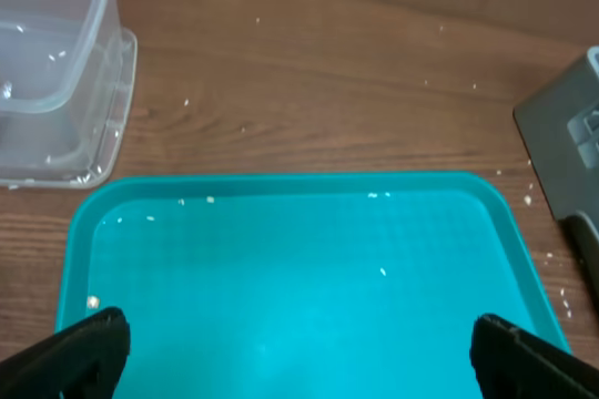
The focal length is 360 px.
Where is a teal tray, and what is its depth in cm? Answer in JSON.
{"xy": [302, 286], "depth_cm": 30.7}
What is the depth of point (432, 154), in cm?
41.0
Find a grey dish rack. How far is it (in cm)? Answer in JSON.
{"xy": [585, 121], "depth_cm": 38.4}
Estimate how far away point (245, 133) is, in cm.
36.6
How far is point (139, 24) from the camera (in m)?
0.400
